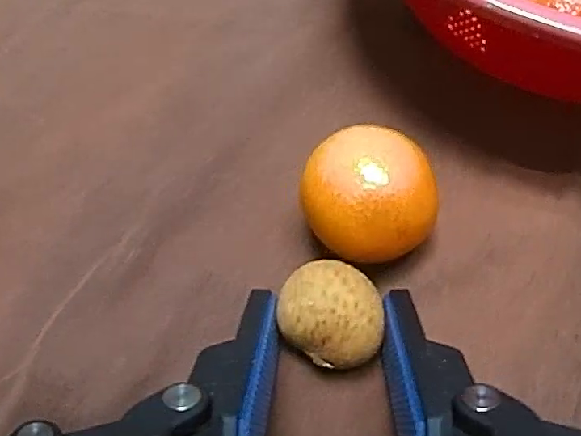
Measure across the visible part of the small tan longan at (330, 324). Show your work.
Actual span ≈ 2.6 cm
Edges: (330, 260), (330, 369)
Span in pixels = 369 - 260 = 109 px
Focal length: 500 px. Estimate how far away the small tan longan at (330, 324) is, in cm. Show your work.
Distance = focal length * actual span / span in pixels = 500 * 2.6 / 109 = 11.9 cm
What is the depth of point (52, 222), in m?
0.15
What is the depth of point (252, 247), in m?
0.14
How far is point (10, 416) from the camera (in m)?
0.11
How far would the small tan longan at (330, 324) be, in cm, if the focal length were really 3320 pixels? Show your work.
Distance = focal length * actual span / span in pixels = 3320 * 2.6 / 109 = 79.2 cm
